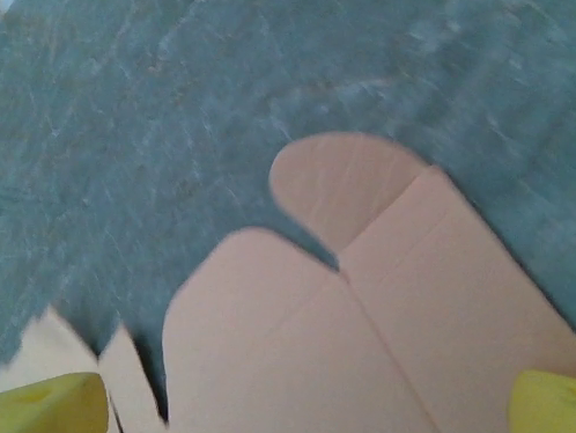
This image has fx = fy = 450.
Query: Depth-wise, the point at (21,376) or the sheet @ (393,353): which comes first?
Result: I'd say the sheet @ (393,353).
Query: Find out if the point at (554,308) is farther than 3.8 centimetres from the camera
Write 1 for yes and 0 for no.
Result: 1
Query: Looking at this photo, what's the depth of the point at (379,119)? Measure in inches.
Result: It's about 5.0 inches away.
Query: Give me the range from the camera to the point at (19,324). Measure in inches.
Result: I'd estimate 11.9 inches.
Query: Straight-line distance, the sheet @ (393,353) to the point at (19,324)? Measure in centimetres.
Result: 27.9 centimetres
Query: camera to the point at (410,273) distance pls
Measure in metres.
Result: It's about 0.117 metres away.
